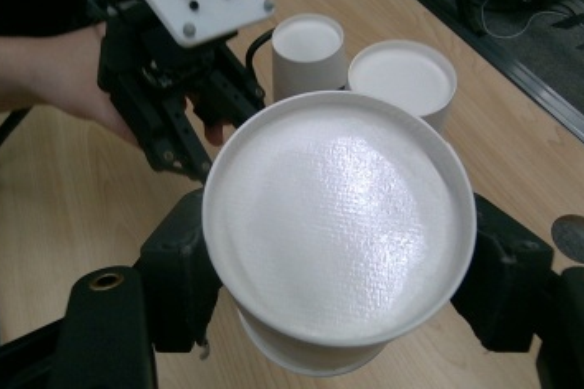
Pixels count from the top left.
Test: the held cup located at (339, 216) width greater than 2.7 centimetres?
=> yes
